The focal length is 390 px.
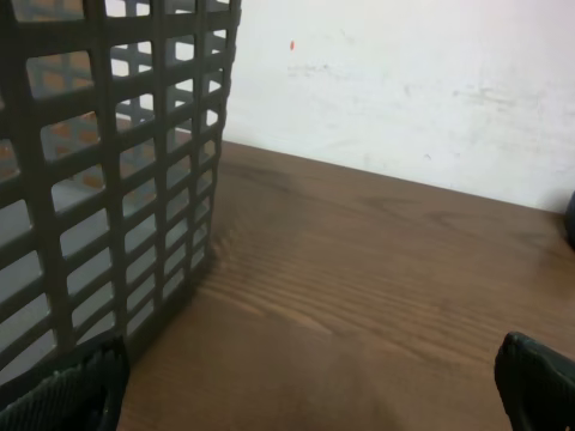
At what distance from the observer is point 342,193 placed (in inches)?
21.53

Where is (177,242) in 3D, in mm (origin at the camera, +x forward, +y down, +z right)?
(271, 18, -74)

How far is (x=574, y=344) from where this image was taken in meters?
0.336

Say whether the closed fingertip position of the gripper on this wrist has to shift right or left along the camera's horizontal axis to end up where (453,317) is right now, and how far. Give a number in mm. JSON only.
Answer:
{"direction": "right", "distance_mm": 150}

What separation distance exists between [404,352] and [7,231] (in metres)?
0.370

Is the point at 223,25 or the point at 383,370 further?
the point at 383,370

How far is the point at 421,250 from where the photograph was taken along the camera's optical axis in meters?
0.444

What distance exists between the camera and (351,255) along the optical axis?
1.385 feet

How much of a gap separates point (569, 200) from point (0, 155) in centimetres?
71.0

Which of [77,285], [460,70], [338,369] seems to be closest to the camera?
[77,285]

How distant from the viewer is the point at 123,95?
17.0 centimetres

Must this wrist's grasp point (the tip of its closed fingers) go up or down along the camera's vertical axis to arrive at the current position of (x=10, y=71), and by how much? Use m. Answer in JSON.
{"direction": "up", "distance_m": 0.078}

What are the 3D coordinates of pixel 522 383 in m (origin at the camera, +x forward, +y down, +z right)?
(0.082, 0.037, 0.052)

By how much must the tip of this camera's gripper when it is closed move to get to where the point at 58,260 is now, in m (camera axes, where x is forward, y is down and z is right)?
(0.073, -0.015, -0.100)

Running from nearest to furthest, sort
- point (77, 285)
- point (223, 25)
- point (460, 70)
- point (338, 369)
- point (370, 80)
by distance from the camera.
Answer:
point (77, 285)
point (223, 25)
point (338, 369)
point (460, 70)
point (370, 80)

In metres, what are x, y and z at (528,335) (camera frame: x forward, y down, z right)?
(0.342, 0.110, 0.221)

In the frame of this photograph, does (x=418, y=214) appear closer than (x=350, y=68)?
Yes

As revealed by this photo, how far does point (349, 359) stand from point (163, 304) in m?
0.148

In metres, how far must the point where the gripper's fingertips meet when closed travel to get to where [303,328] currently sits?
0.242

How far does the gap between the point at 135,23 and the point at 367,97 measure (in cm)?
45.2

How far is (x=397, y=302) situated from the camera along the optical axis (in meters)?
0.364

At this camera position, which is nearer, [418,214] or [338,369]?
[338,369]

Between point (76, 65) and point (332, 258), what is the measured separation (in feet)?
0.986

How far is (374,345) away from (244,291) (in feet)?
0.407

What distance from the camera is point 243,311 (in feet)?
1.113

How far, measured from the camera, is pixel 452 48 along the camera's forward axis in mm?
501

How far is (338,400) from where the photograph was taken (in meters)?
0.273
